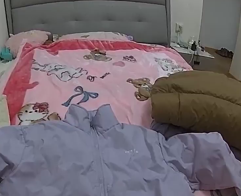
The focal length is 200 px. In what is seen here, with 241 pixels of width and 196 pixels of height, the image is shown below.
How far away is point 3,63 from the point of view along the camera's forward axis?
4.549ft

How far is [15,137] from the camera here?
519mm

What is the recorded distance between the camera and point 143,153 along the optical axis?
1.965 feet

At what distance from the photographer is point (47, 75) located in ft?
3.543

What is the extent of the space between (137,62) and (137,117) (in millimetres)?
604

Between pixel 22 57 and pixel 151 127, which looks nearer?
pixel 151 127

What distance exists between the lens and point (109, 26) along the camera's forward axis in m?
1.811

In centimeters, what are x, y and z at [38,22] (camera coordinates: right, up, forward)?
(-68.9, 73.3, 169.1)

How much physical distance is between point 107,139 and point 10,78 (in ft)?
2.319

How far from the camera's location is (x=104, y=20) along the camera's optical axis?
1793 millimetres

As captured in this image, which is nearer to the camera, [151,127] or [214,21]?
[151,127]

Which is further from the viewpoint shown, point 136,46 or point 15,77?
point 136,46

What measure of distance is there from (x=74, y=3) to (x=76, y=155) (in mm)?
1595

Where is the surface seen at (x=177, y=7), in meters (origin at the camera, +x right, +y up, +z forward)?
(0.662, 1.005, 2.011)

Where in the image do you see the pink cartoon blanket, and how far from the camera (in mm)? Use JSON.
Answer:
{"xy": [101, 73], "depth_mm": 1143}

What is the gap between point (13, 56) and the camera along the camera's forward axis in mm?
1403

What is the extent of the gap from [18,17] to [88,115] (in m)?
1.500

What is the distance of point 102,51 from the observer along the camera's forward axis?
146.9cm
